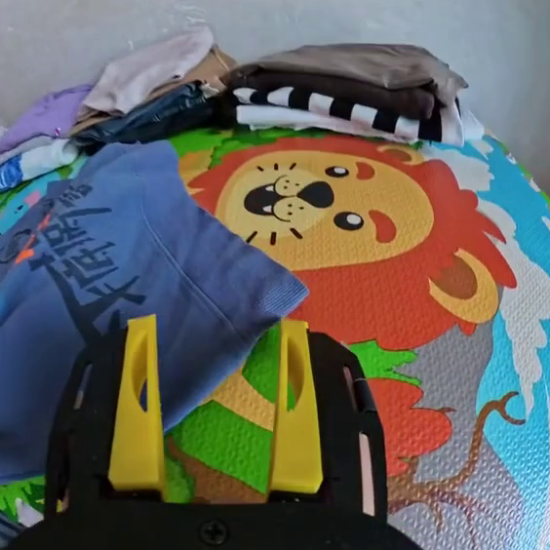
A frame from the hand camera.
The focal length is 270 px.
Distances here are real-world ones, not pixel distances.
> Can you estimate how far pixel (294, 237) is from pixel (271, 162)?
15.2 cm.
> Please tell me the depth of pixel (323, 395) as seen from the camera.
7.9 cm.
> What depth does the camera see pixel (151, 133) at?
44.4 cm.
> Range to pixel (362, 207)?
28.3 cm.
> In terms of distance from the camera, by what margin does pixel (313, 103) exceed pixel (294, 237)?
11.4 cm.
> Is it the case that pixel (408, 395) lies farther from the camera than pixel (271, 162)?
No.
